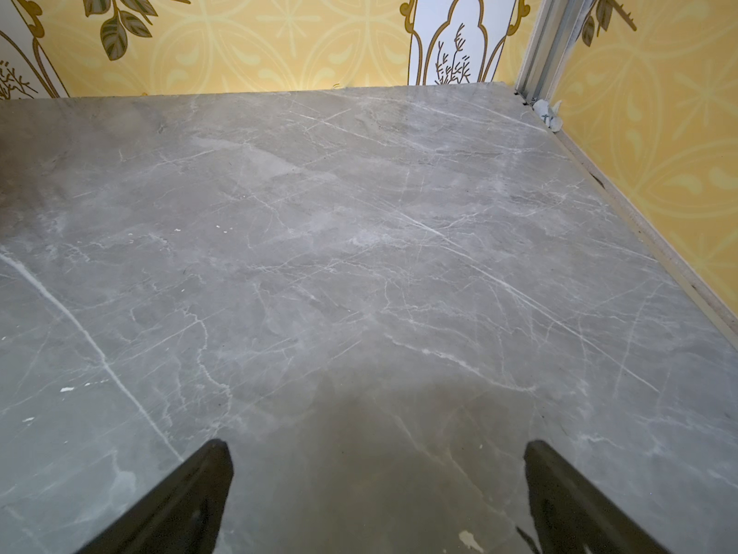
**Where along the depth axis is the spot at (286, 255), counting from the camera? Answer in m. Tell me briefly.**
0.224 meters from the camera.

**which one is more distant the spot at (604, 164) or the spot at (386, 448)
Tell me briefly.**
The spot at (604, 164).

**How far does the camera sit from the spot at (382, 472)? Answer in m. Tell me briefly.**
Looks like 0.143 meters.

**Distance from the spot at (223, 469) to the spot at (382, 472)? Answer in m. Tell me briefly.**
About 0.076 meters, straight-line.

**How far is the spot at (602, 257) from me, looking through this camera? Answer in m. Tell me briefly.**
About 0.227 meters from the camera.

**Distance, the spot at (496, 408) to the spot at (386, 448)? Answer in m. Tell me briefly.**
Close to 0.061 meters.

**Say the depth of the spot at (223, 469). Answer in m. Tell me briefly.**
It's roughly 0.094 meters from the lens.

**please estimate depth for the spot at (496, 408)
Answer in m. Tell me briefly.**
Roughly 0.161 meters.

